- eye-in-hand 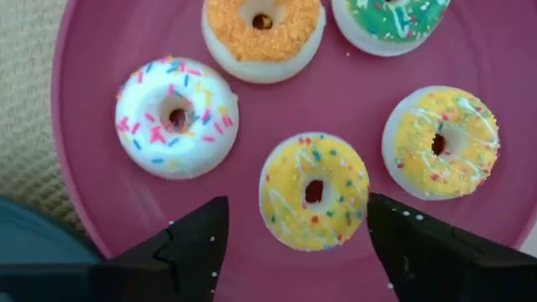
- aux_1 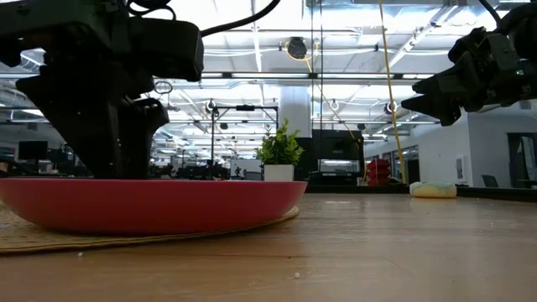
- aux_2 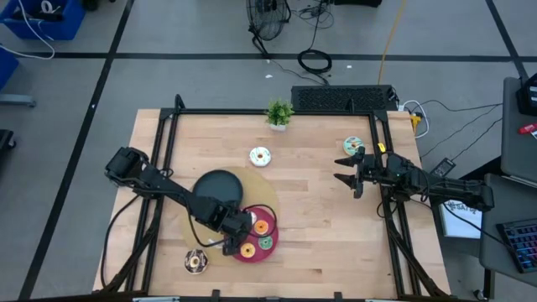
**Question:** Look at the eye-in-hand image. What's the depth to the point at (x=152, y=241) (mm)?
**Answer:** Approximately 68 millimeters.

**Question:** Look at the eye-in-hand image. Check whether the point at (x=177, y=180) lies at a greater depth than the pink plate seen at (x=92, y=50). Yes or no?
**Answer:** yes

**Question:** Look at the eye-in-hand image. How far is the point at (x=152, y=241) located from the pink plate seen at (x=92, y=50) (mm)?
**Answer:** They're about 80 millimeters apart.

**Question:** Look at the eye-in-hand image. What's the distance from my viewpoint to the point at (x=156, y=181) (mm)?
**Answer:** I'd say 121 millimeters.

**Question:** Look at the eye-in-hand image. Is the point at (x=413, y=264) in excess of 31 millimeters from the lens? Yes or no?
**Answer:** yes

